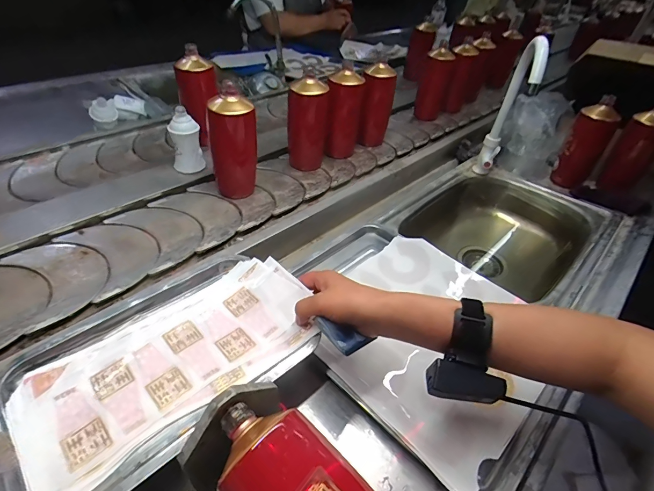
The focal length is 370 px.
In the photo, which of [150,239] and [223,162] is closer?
[150,239]

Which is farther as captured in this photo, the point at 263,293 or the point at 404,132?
the point at 404,132

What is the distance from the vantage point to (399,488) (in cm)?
36.9

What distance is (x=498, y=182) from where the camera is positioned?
91.5cm

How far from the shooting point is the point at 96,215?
62.7 centimetres

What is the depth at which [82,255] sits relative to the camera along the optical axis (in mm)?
562

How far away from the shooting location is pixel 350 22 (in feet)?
4.735

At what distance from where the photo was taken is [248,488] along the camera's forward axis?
26.3 centimetres

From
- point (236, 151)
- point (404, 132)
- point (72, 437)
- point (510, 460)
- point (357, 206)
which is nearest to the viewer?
point (72, 437)

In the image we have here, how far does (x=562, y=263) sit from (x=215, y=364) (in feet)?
2.420

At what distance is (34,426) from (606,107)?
1.087m

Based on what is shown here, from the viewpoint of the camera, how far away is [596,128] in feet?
2.693

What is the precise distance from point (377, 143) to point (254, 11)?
1.064m

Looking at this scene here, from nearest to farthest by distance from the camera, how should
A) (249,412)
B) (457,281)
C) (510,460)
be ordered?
(249,412) < (510,460) < (457,281)

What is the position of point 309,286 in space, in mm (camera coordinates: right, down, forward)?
(-23, 51, 459)

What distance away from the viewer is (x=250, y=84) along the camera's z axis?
113.1 cm

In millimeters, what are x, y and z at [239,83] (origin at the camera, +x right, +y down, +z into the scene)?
(-257, -476, 1074)

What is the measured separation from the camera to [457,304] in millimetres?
377

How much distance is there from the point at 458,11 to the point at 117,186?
179.6 centimetres

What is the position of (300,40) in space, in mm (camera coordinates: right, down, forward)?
(-108, -850, 1511)

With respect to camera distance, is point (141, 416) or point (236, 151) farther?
point (236, 151)

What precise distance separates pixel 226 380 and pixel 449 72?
3.156ft

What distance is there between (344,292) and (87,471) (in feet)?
0.933
